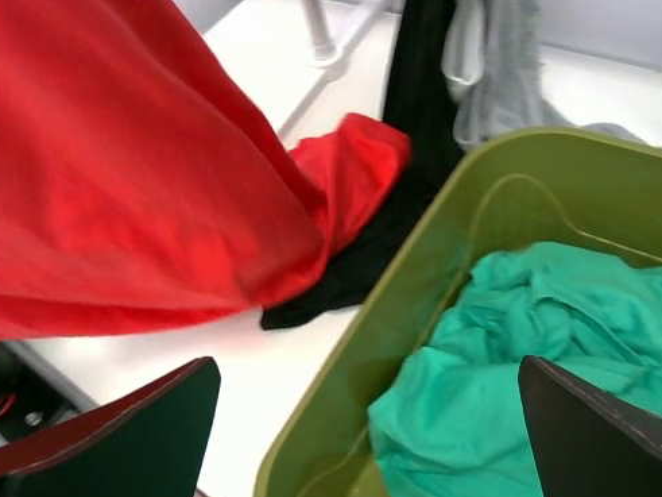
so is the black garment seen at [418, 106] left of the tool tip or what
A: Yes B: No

B

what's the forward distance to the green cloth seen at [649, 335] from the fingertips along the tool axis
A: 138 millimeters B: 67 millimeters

A

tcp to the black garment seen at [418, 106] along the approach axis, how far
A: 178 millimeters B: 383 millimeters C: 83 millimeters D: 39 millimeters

B

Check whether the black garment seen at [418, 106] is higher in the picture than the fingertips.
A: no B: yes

B

